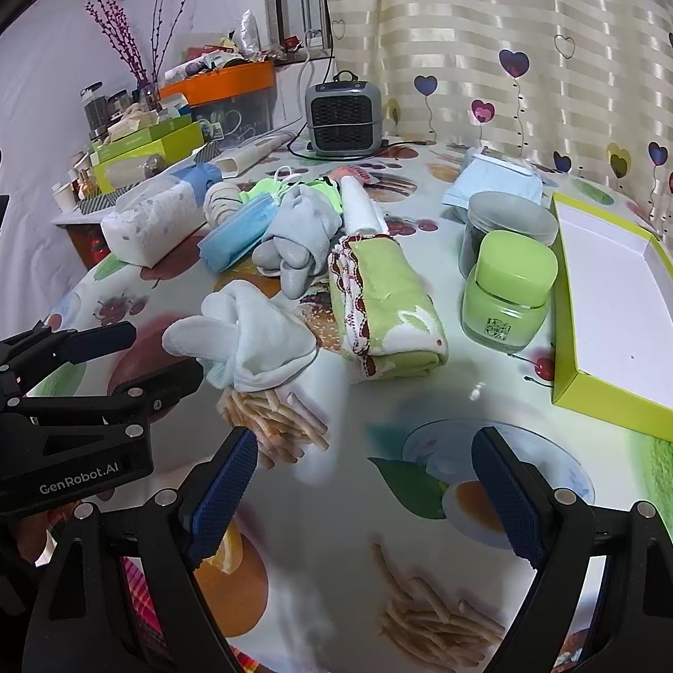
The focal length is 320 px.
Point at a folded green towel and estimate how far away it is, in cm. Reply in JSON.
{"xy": [387, 306], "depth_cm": 17.8}
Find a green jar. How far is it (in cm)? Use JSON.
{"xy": [511, 290], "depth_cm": 15.5}
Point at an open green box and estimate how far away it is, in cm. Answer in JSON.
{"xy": [628, 311], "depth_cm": 21.0}
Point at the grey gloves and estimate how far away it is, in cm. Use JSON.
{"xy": [299, 241], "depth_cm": 21.6}
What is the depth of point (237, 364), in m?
0.15
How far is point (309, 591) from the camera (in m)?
0.11
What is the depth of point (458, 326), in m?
0.21
